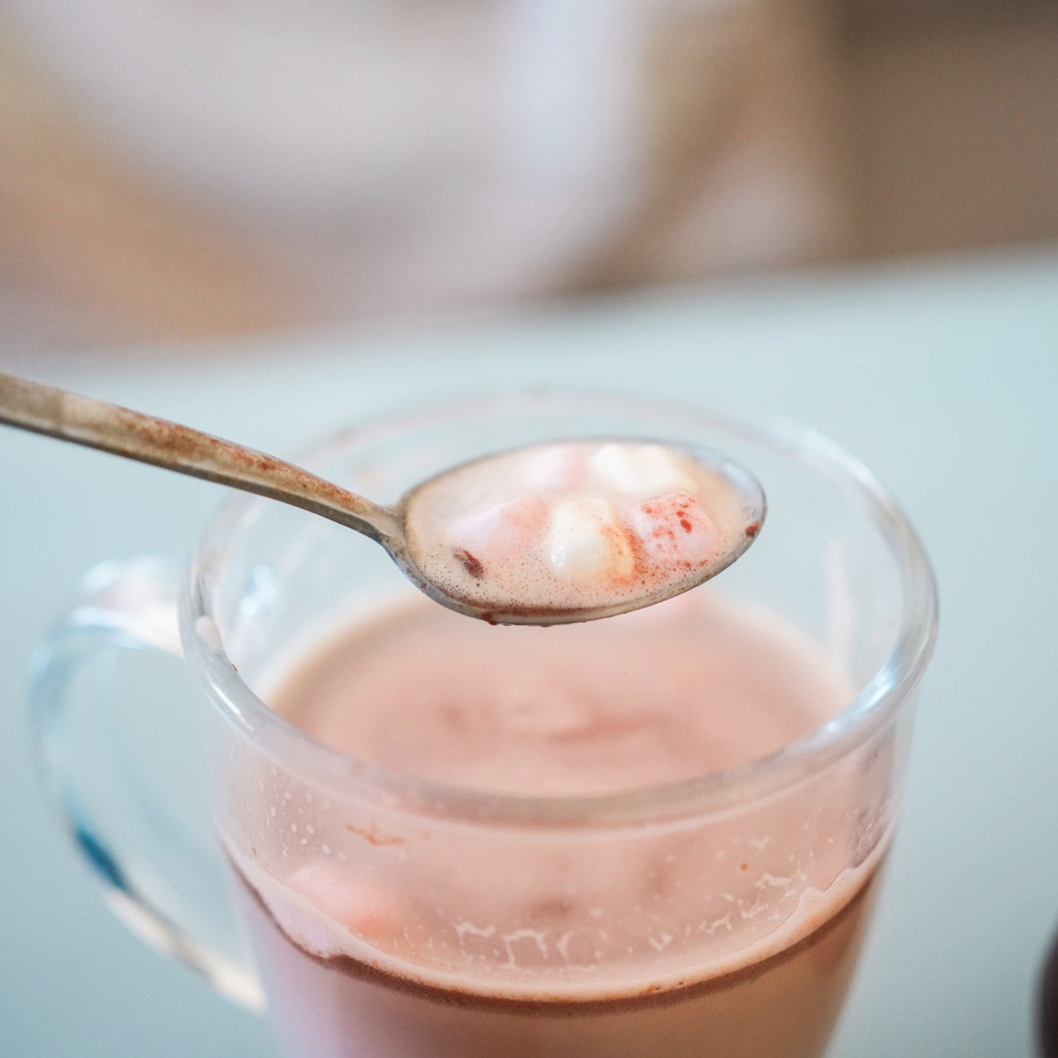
Prompt: What's the depth to the clear glass mug handle @ x=131, y=768?
Response: roughly 243 millimeters

Prompt: Say which is nearer to the lens: the surface at x=327, y=553 or the glass rim.
Response: the glass rim

Prompt: Say the depth of the white marshmallow @ x=642, y=468.
Response: roughly 220 millimeters

Prompt: Could you estimate how far the surface at x=168, y=771 is from the camera?
Response: roughly 256 millimeters

Prompt: distance from camera to the surface at x=154, y=707?
Response: roughly 268 millimeters

Prompt: Work out how far the surface at x=537, y=560 is from the camera's viewpoint.
Response: roughly 210 millimeters

